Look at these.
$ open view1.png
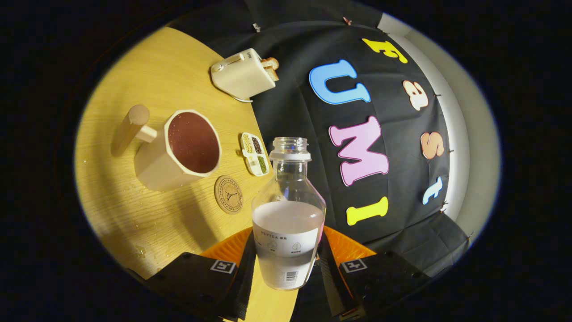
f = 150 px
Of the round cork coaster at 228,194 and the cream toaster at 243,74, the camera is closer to the round cork coaster.
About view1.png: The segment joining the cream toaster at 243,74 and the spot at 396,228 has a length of 127 centimeters.
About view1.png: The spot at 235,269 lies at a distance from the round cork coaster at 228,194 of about 20 centimeters.
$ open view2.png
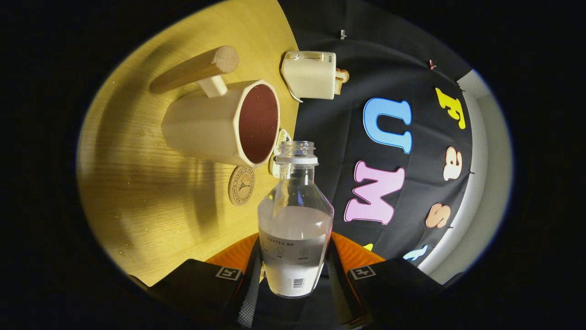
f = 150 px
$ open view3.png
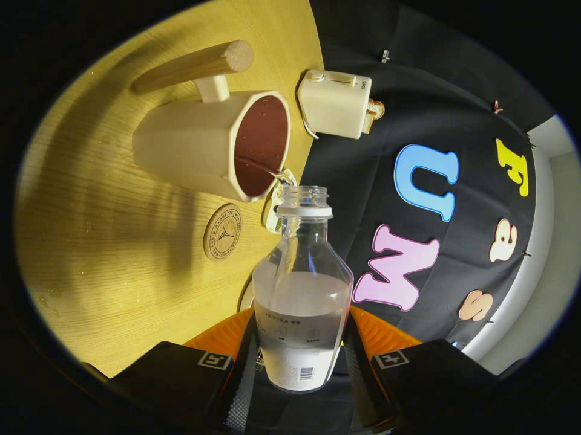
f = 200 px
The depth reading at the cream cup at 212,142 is 7 centimeters.
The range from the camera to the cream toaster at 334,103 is 34 centimeters.
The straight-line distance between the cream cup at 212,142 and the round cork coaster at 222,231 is 18 centimeters.
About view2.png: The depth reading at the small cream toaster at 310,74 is 33 centimeters.
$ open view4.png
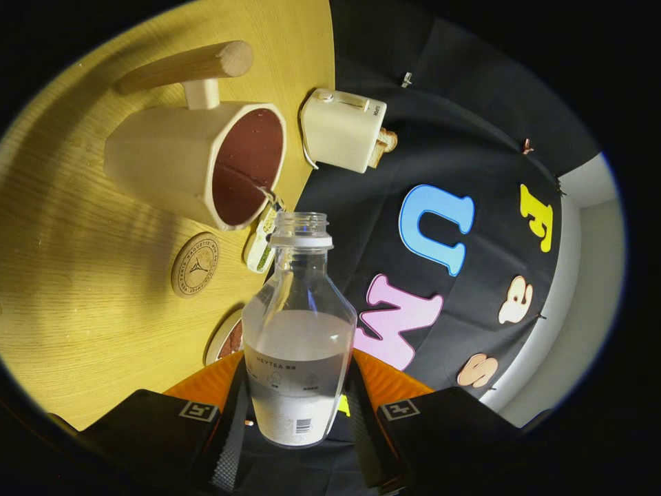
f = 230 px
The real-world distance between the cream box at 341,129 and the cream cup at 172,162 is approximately 38 centimeters.
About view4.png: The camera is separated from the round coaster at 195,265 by 20 centimeters.
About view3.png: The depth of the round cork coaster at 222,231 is 23 centimeters.
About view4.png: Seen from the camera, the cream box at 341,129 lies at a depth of 37 centimeters.
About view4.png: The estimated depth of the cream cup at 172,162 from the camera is 6 centimeters.
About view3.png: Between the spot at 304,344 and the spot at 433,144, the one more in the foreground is the spot at 304,344.
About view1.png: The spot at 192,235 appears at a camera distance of 14 centimeters.
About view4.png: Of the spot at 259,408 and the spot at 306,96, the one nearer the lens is the spot at 259,408.
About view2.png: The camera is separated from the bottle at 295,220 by 9 centimeters.
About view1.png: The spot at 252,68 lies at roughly 30 centimeters from the camera.
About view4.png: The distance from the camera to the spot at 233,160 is 12 centimeters.
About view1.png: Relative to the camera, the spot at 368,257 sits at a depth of 7 centimeters.
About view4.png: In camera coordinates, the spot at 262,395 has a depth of 9 centimeters.
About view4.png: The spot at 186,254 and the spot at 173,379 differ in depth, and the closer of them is the spot at 186,254.
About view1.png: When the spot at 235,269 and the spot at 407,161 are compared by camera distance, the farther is the spot at 407,161.
